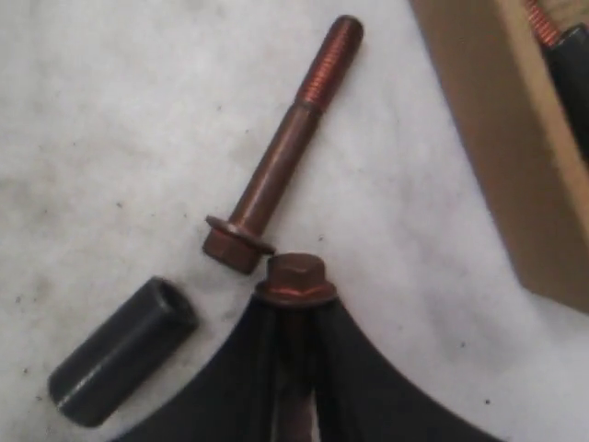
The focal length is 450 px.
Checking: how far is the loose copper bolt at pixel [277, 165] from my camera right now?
4.7 in

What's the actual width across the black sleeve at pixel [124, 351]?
0.7 in

